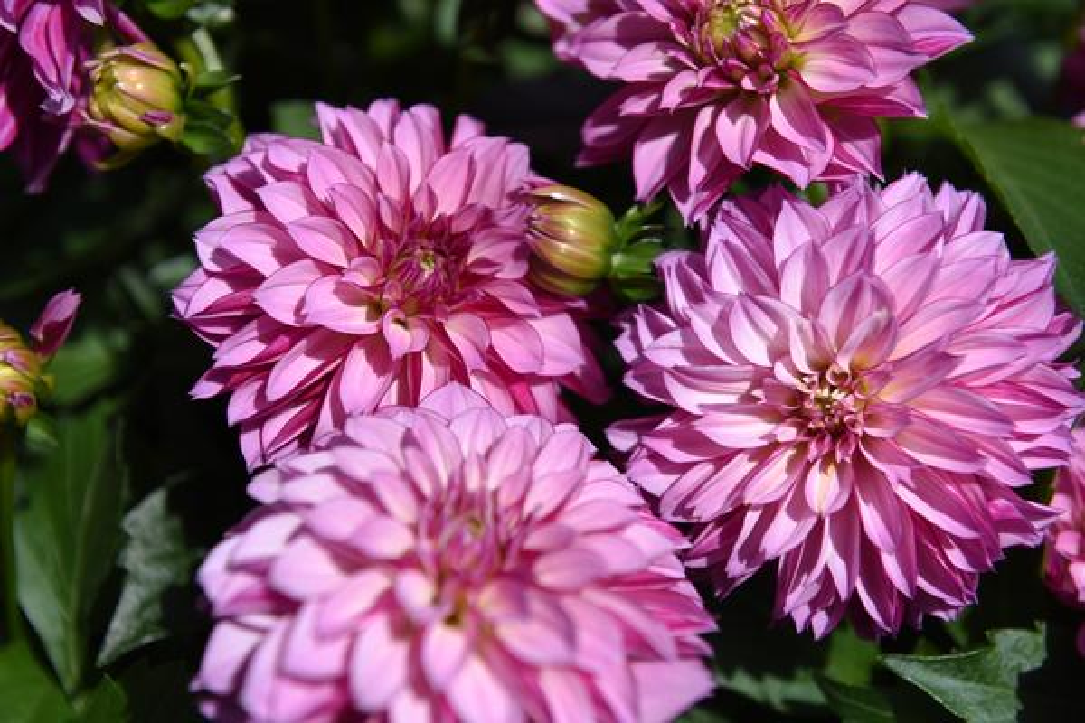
For the bud on stem seen at (590,246), is its width over 0.96 cm? Yes or no?
yes
Is the green flower bud seen at (136,96)'s width bigger than 5 cm? Yes or no?
no
Tell me how far into the scene the layered petal rosette seen at (854,400) sits, measured from the camera. Tell me briefly.
43.7 cm, roughly.
Would you mind estimating how wide the layered petal rosette seen at (854,400) is? Tell me briefly.
Somewhere near 10.0 cm.
